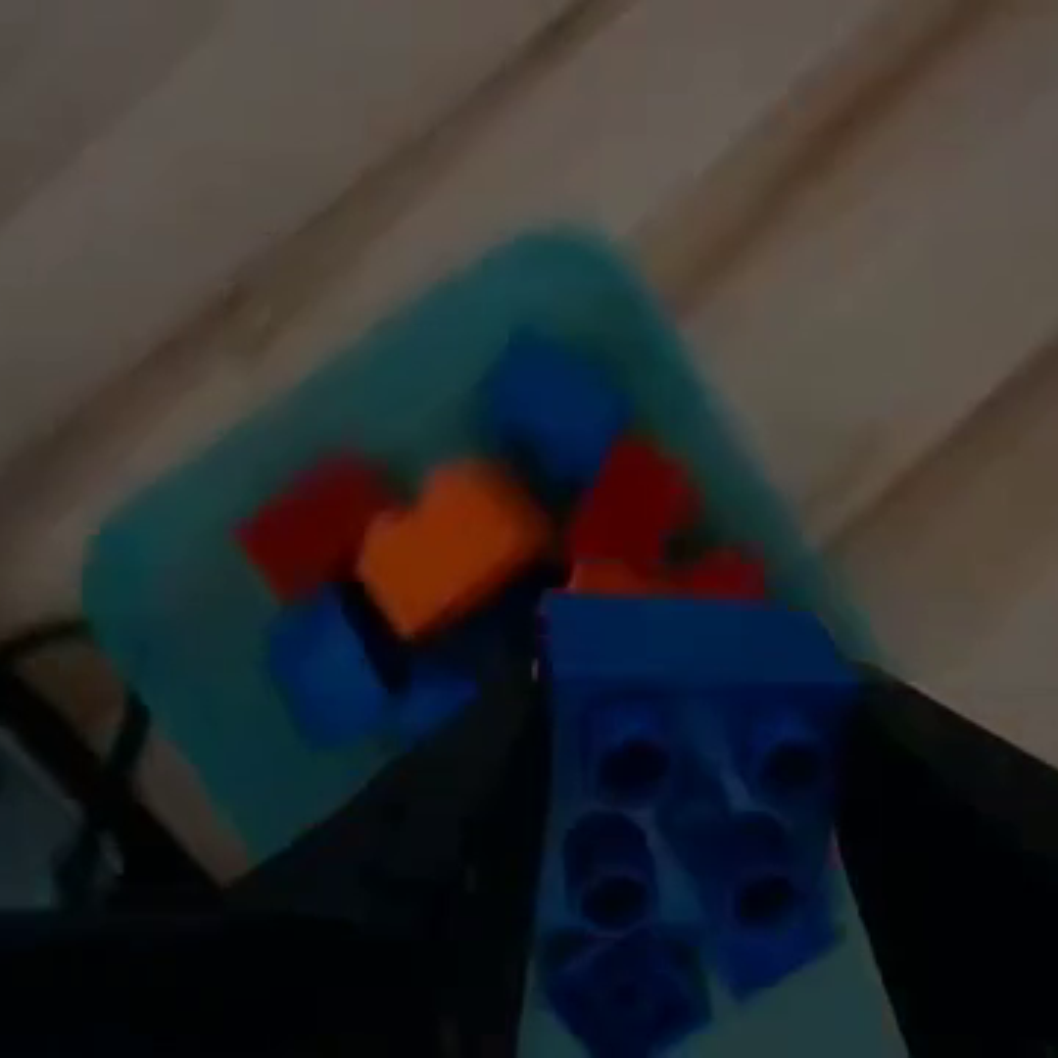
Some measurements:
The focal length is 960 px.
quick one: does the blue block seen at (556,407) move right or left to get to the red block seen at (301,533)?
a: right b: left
b
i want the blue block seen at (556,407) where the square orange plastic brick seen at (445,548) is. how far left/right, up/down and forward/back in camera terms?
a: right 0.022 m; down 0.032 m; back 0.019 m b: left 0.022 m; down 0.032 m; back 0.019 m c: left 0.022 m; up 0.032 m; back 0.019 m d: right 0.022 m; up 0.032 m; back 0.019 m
b
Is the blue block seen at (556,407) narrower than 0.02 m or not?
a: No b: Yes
a
